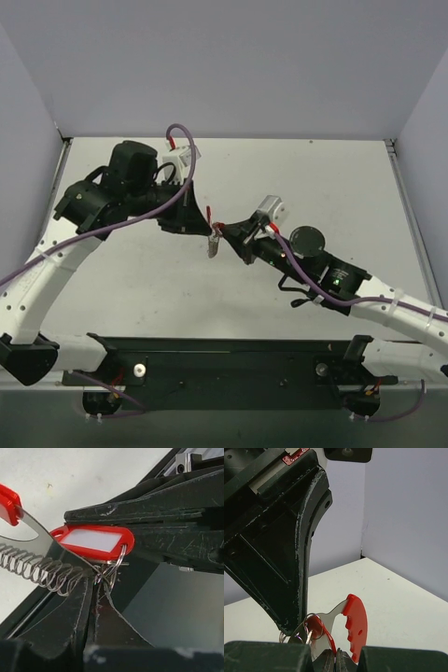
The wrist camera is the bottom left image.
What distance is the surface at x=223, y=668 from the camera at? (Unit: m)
0.032 m

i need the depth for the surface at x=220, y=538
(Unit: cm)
15.8 cm

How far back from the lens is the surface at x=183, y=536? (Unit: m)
0.164 m

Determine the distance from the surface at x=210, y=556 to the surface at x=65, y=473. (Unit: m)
0.375 m

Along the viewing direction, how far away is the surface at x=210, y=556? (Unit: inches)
6.4 in

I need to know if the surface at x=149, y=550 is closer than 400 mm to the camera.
Yes

